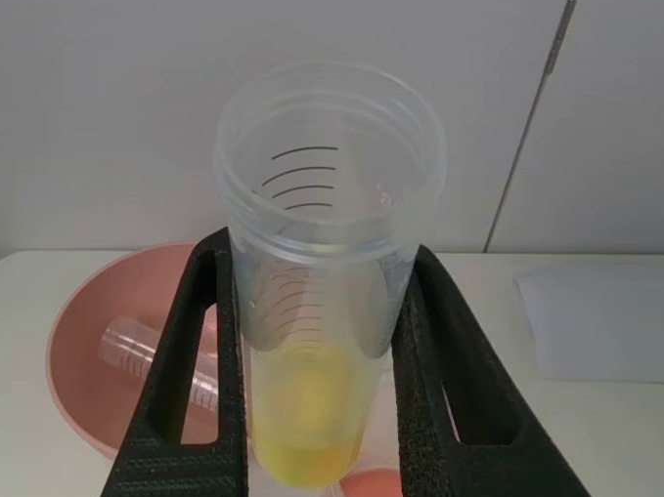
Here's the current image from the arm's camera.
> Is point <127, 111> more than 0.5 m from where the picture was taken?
nope
